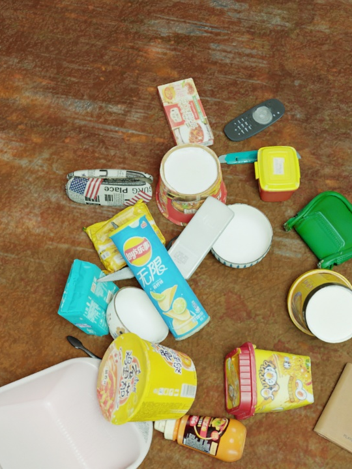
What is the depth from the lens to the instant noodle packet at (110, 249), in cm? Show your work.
Opposite edges: (96, 251), (154, 220)
Actual span parallel to the image plane ≈ 12.0 cm
Span in pixels = √((154 − 96)² + (251 − 220)²) = 66 px
Focal length ≈ 600 px
Depth = focal length × actual span ÷ span in pixels = 600 × 12.0 ÷ 66 = 109.1 cm
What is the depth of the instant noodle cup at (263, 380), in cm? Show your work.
Opposite edges: (224, 381), (312, 382)
Actual span parallel to the image plane ≈ 14.4 cm
Span in pixels = √((312 − 224)² + (382 − 381)²) = 88 px
Depth = focal length × actual span ÷ span in pixels = 600 × 14.4 ÷ 88 = 98.2 cm
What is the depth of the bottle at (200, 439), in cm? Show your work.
Opposite edges: (153, 428), (246, 436)
Actual span parallel to the image plane ≈ 15.0 cm
Span in pixels = √((246 − 153)² + (436 − 428)²) = 93 px
Depth = focal length × actual span ÷ span in pixels = 600 × 15.0 ÷ 93 = 96.8 cm
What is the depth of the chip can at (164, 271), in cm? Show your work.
Opposite edges: (126, 225), (194, 333)
Actual span parallel to the image plane ≈ 21.1 cm
Span in pixels = √((194 − 126)² + (333 − 225)²) = 128 px
Depth = focal length × actual span ÷ span in pixels = 600 × 21.1 ÷ 128 = 98.9 cm
